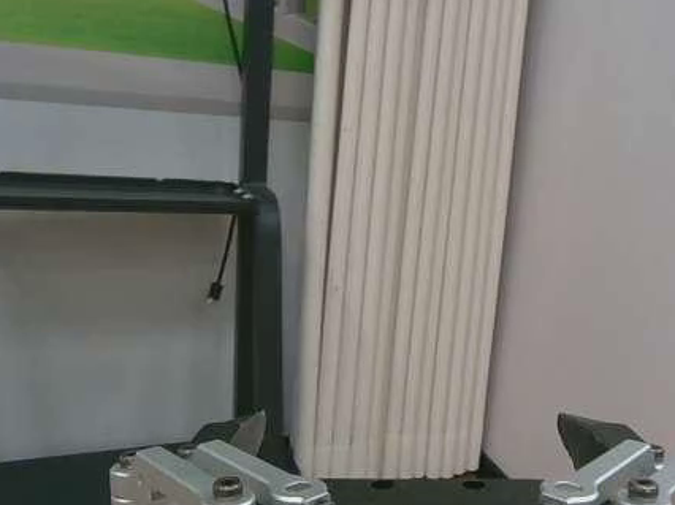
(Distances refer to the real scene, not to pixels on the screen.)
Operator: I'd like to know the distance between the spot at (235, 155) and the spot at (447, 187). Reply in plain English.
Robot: Measured in 3D, the distance from the spot at (235, 155) to the spot at (447, 187) is 37.4 cm.
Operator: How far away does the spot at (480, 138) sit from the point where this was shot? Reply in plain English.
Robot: The range from the camera to the spot at (480, 138) is 106.6 cm.
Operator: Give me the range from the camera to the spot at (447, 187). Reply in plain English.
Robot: In this image, the depth of the spot at (447, 187) is roughly 106.9 cm.
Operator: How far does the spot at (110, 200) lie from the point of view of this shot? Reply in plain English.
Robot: The distance between the lens and the spot at (110, 200) is 79.1 cm.
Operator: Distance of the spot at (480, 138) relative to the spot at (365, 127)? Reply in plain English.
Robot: A string stretched from the spot at (365, 127) to the spot at (480, 138) would measure 21.1 cm.
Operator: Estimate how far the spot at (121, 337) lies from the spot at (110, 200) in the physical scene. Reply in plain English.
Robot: distance from the spot at (110, 200) to the spot at (121, 337) is roughly 41.0 cm
